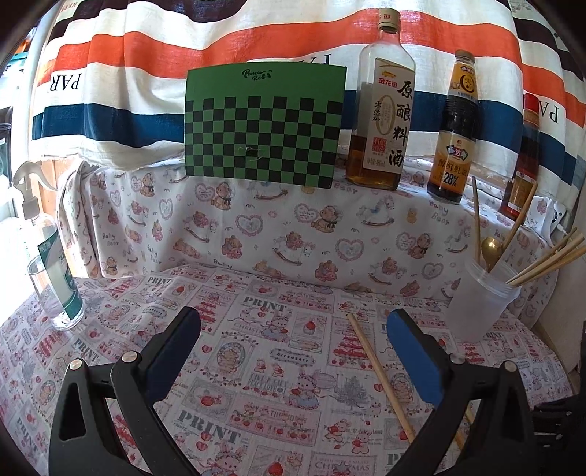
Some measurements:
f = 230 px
Can you tell how far point (304, 86) is from the camera? No need to be exact.
~18 centimetres
What's the distance to point (361, 416) from the camera position? No need to be exact.
~15 centimetres
Depth to point (310, 218), please. No need to be exact.
~27 centimetres
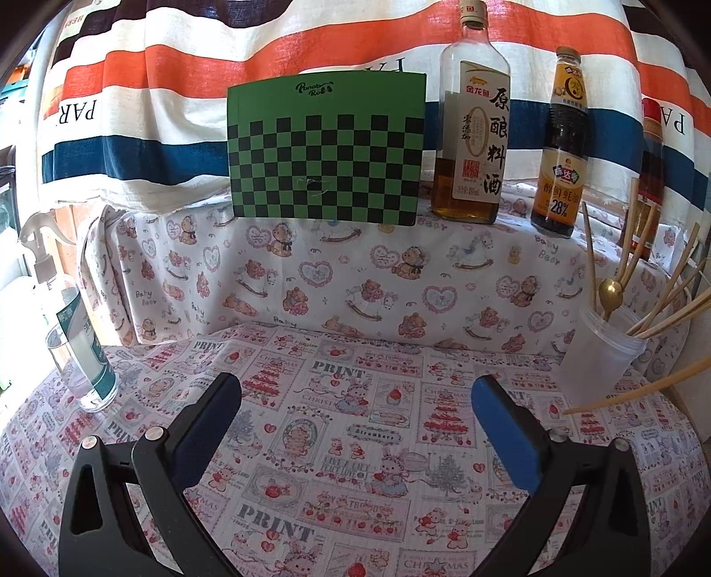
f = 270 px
Can you tell how far point (341, 128) is from the camera? No need to be exact.
~19 centimetres
What's the distance to point (551, 387) from the camera position? No need to be exact.
~24 centimetres
Depth to point (513, 488), please. No need to be exact.
~15 centimetres
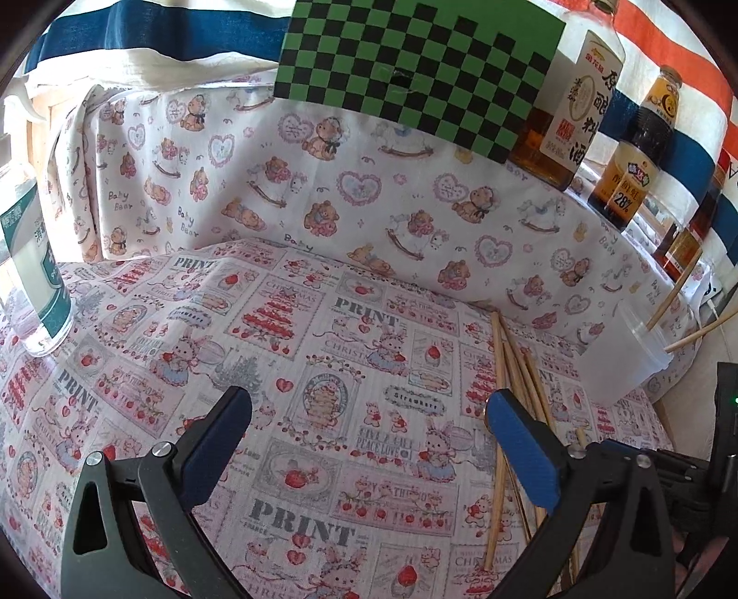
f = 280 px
Can you tell how far point (157, 122) is from the camera? No need to be exact.
~18 centimetres
What's the distance to point (502, 97) from the camera position? No need to be exact.
~13 centimetres
Depth to point (448, 152), please. No need to be exact.
~19 centimetres
